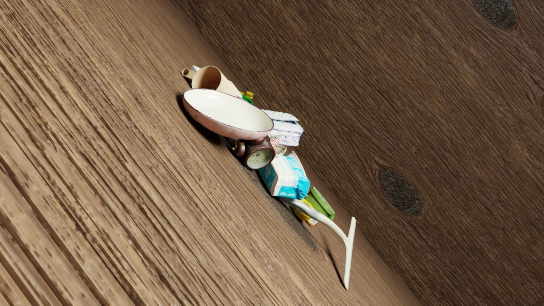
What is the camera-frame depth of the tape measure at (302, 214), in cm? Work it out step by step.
Edge pixels: (293, 207), (307, 221)
Actual size across the view: about 4.9 cm
Apparent size = sqrt((307 - 293)^2 + (221 - 207)^2) = 20 px
Focal length: about 390 px
Depth = focal length * actual size / apparent size = 390 * 4.9 / 20 = 95.6 cm
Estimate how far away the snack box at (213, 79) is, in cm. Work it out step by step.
Edge pixels: (191, 85), (242, 95)
Actual size across the view: about 15.5 cm
Apparent size = sqrt((242 - 191)^2 + (95 - 85)^2) = 52 px
Depth = focal length * actual size / apparent size = 390 * 15.5 / 52 = 116.2 cm
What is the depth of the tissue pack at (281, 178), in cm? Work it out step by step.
Edge pixels: (276, 155), (298, 199)
Actual size across the view: about 11.9 cm
Apparent size = sqrt((298 - 276)^2 + (199 - 155)^2) = 49 px
Depth = focal length * actual size / apparent size = 390 * 11.9 / 49 = 94.7 cm
